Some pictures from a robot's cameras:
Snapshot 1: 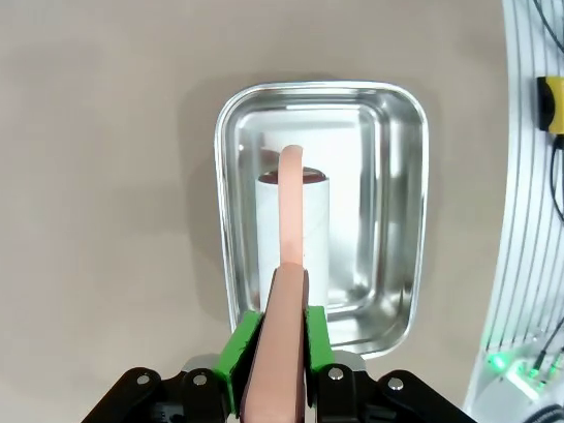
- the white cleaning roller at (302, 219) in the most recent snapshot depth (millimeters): 195
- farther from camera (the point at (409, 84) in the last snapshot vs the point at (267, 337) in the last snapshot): point at (409, 84) in the last snapshot
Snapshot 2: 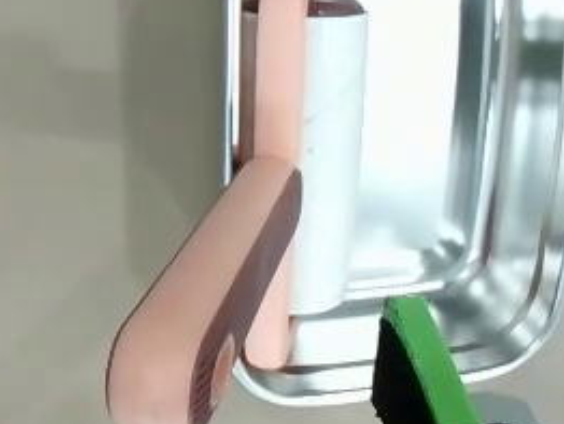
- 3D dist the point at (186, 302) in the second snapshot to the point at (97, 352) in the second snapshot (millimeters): 161
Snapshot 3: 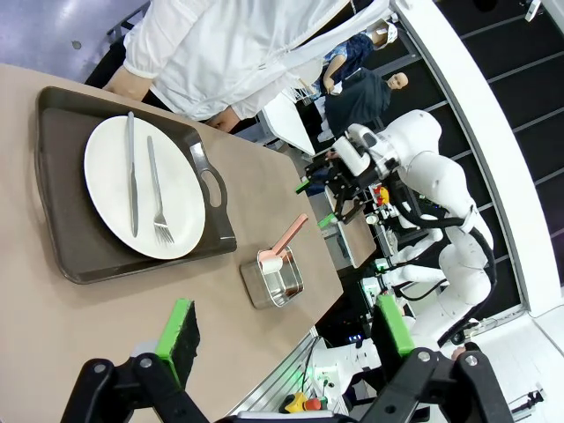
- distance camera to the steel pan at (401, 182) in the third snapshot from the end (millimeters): 248
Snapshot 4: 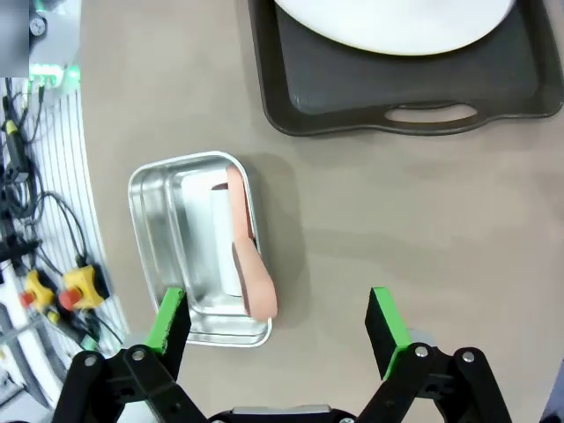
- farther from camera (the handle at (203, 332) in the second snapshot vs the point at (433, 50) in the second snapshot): point at (433, 50) in the second snapshot
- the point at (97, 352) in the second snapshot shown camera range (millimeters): 299
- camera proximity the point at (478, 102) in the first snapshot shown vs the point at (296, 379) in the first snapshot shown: point at (296, 379) in the first snapshot shown
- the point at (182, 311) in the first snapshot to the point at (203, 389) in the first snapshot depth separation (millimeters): 186
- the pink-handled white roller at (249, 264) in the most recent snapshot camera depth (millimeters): 195
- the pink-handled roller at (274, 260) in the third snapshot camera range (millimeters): 708
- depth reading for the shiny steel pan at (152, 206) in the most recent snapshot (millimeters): 314
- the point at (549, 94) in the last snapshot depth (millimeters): 203
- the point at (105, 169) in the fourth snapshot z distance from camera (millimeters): 355
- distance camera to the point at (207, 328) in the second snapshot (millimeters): 149
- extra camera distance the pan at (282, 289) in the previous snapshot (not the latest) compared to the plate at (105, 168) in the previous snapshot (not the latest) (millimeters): 365
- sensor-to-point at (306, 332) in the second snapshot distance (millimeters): 290
